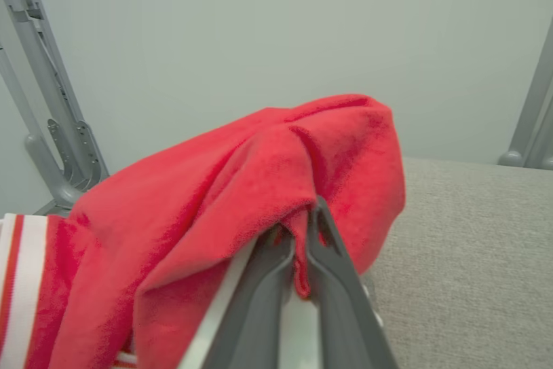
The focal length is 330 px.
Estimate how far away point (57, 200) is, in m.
0.825
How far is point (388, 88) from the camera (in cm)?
61.1
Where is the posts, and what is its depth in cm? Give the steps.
Position in the image: (38, 82)
Opposite edges: (5, 82), (62, 59)
Apparent size = sqrt((62 - 5)^2 + (82 - 59)^2) = 61 px
Actual size: about 13.4 cm
Distance = focal length * actual size / apparent size = 330 * 13.4 / 61 = 72.5 cm
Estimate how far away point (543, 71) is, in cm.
53.2
